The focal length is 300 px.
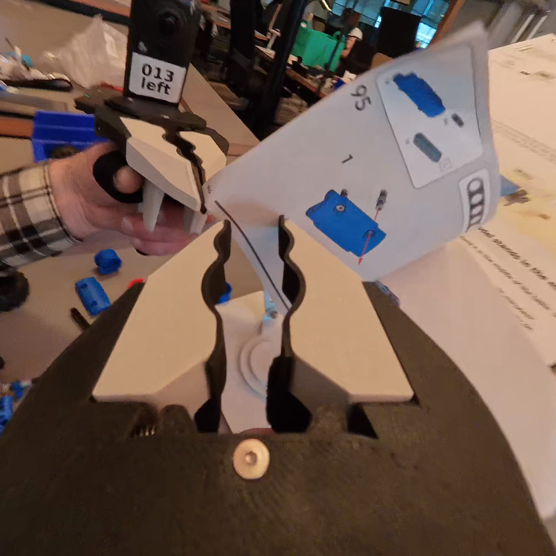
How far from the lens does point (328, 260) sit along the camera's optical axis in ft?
0.345

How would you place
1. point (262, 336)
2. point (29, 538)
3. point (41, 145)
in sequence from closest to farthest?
point (29, 538) → point (262, 336) → point (41, 145)

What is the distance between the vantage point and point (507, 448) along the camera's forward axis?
62 mm

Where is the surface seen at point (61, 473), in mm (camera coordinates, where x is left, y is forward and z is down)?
(37, 51, 32)

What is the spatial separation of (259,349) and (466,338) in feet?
0.862

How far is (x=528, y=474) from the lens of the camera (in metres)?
0.184

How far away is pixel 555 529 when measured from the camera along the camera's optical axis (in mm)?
408

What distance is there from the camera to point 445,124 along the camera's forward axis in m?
0.134

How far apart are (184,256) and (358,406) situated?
0.069 m

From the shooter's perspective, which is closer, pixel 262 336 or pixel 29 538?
pixel 29 538

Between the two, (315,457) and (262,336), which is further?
(262,336)

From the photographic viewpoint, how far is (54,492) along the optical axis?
0.046m

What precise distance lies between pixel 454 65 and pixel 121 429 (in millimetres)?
165

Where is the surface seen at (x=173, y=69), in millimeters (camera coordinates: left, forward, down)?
(82, 214, -164)

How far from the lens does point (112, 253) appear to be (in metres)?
0.408

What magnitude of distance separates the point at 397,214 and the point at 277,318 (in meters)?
0.328

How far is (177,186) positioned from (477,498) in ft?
0.469

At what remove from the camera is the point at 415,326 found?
0.084 metres

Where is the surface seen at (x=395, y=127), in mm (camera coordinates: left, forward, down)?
(-50, 129, -66)

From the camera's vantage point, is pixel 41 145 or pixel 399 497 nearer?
pixel 399 497

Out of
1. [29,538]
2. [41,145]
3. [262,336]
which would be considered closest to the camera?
[29,538]

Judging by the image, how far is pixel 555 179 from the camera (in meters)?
0.237

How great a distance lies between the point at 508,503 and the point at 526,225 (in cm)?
23.7
